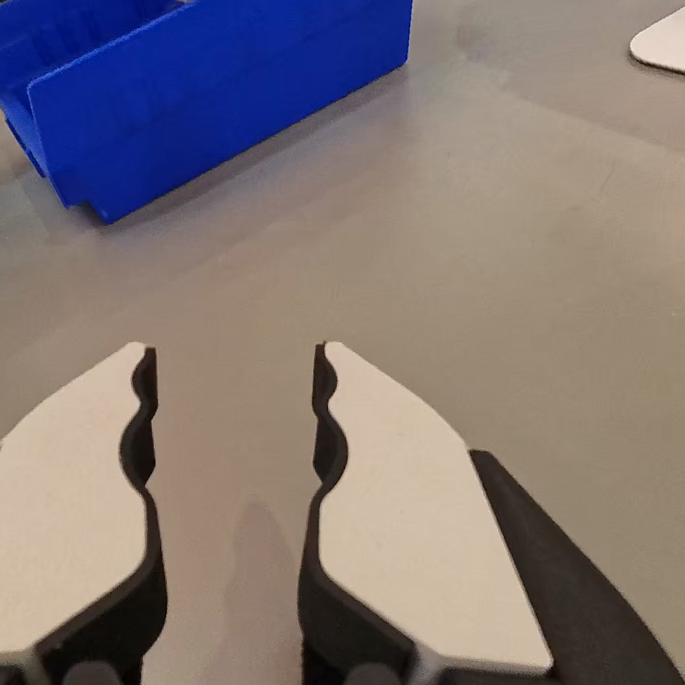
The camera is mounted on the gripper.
nearer the camera? the spot at 642,160 or the spot at 293,562

Looks like the spot at 293,562.

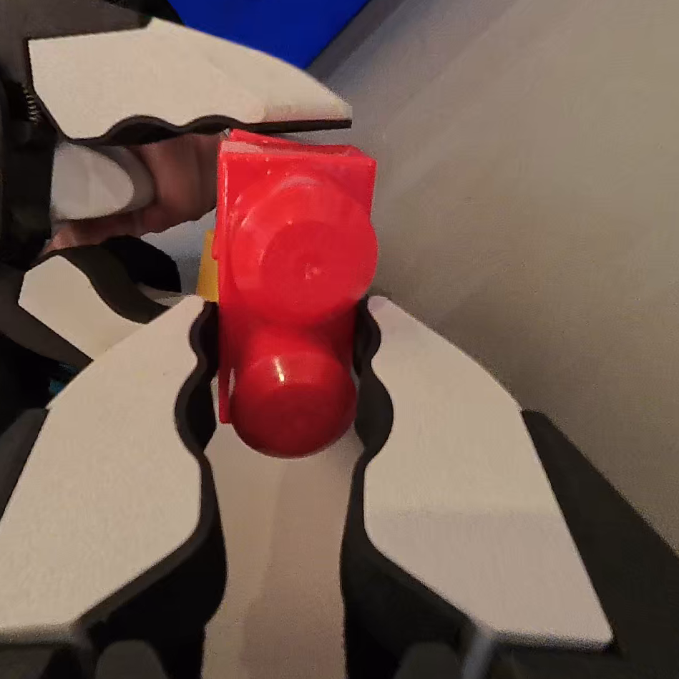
nearer the camera? the spot at 366,665 or the spot at 96,140

Looks like the spot at 96,140.

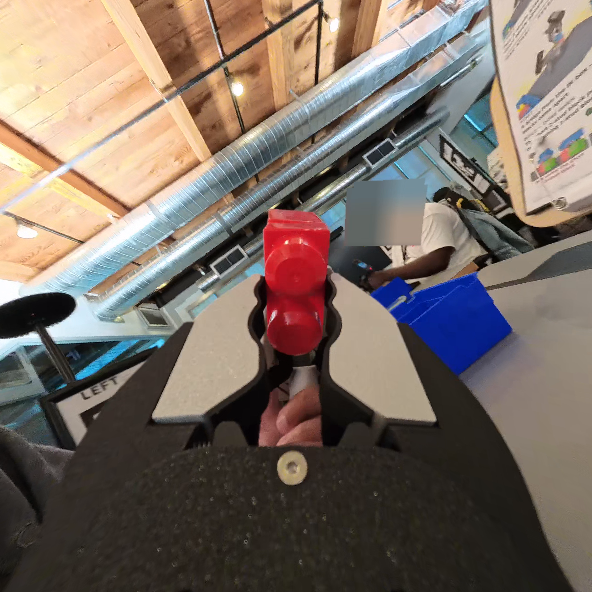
nearer the camera? the spot at 591,382 or the spot at 271,40

Looks like the spot at 591,382.

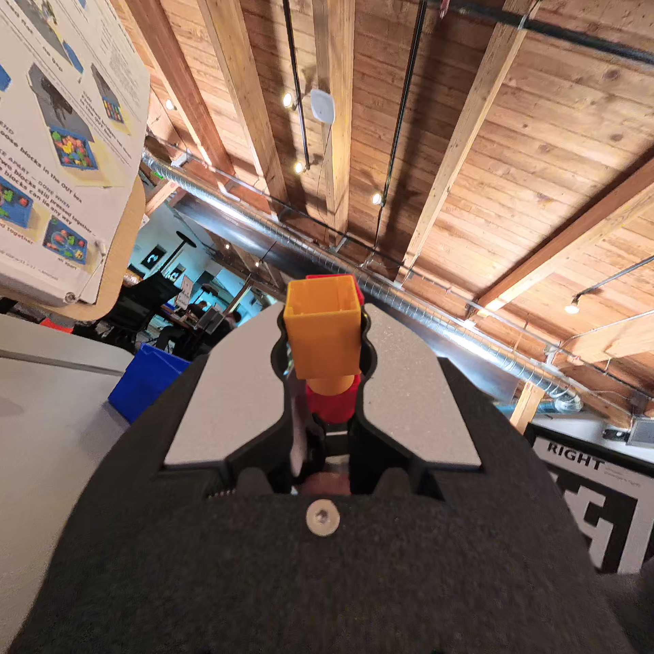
nearer the camera? the spot at 24,196 or the spot at 332,28

Looks like the spot at 24,196.

